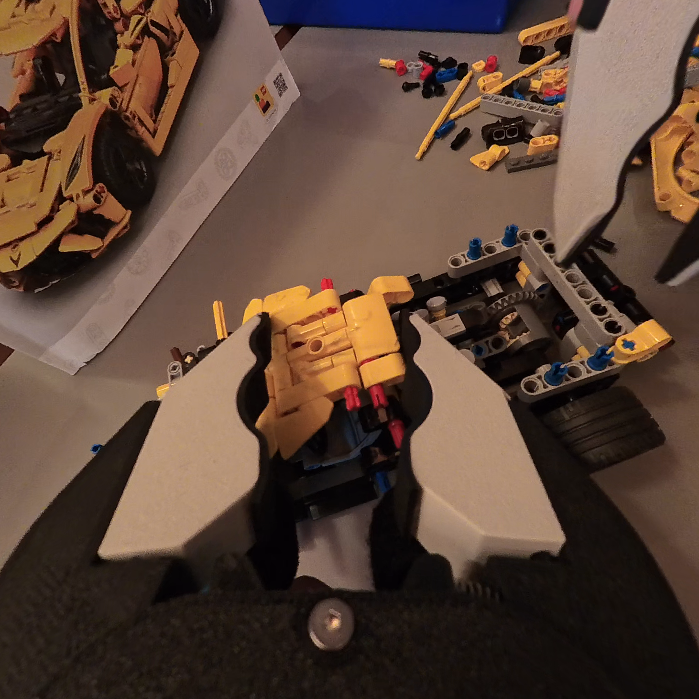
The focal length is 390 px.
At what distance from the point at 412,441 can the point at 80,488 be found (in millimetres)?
64

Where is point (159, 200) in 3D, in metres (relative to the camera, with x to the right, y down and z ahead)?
(-0.119, -0.093, 0.241)

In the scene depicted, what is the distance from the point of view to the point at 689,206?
20.1 centimetres

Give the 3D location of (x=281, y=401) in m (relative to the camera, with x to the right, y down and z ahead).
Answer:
(-0.023, 0.018, 0.129)

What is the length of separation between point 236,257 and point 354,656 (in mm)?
240

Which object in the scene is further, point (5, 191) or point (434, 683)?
point (5, 191)

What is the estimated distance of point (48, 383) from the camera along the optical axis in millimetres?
238

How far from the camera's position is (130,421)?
8.6 cm

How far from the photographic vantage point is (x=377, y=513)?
16.9cm

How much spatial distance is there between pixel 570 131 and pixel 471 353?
0.250ft

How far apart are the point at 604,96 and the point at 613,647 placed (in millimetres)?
113

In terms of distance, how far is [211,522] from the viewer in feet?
0.21

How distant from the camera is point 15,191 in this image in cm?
17.9

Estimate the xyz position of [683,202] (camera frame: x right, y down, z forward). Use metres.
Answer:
(0.171, -0.075, 0.203)

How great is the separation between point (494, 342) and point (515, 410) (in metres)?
0.07

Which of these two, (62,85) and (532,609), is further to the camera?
(62,85)

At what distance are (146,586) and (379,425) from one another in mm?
86

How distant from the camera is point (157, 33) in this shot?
21.5 cm

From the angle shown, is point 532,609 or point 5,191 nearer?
point 532,609

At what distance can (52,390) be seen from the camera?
235 mm

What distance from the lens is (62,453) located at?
0.21 metres
